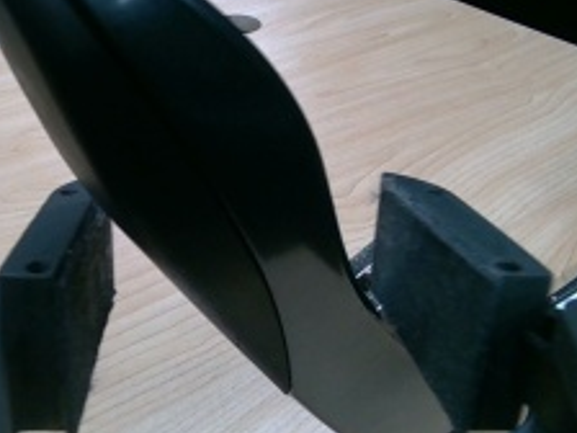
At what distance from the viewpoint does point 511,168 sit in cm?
41.0

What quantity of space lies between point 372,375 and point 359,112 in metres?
0.36

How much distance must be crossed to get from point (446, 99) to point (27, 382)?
0.45 metres

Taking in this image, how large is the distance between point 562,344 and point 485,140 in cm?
38.4

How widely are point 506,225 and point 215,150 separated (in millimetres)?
332

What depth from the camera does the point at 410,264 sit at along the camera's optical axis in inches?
3.78

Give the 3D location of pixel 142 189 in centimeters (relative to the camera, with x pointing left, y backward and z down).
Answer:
(1.7, -6.5, -0.3)

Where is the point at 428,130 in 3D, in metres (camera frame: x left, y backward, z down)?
(-0.101, -0.438, -0.065)

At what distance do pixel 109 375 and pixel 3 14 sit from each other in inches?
8.72

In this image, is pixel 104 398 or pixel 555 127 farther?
pixel 555 127

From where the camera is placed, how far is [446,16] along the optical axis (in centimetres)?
61.4

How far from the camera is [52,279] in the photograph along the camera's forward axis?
6.7cm

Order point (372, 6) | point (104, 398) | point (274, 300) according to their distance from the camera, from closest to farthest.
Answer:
point (274, 300) < point (104, 398) < point (372, 6)

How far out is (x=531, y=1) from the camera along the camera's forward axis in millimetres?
1109

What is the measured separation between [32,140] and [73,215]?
0.33 metres

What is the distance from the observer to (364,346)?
0.321 feet

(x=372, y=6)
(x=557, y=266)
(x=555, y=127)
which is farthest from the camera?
(x=372, y=6)

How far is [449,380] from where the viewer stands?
88 mm

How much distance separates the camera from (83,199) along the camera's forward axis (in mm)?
88

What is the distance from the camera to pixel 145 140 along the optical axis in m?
0.06

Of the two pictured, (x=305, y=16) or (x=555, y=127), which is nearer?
(x=555, y=127)

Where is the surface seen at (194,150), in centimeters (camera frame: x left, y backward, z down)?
(1.1, -6.1, -0.7)

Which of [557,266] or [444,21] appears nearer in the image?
[557,266]
